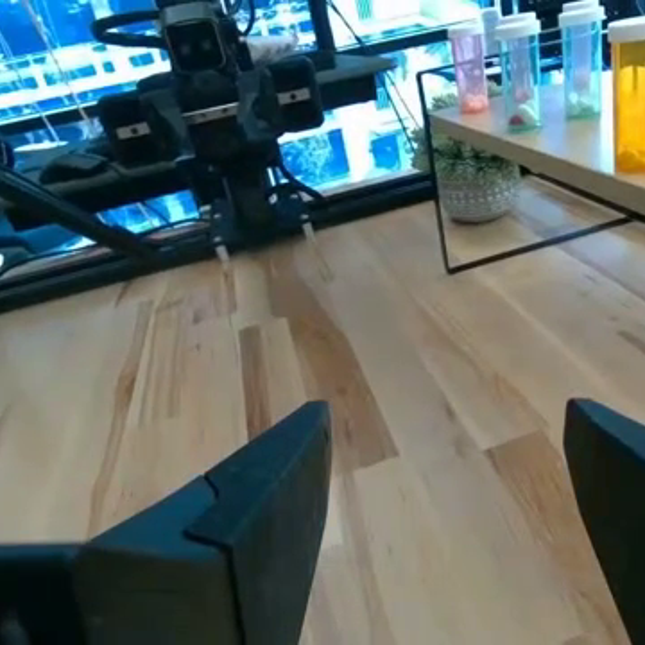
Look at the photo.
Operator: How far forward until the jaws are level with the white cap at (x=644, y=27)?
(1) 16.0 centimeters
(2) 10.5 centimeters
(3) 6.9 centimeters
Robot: 1
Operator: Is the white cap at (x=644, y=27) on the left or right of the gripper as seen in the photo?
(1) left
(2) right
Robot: 2
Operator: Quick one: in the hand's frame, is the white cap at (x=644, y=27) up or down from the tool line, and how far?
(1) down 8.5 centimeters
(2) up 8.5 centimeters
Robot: 2
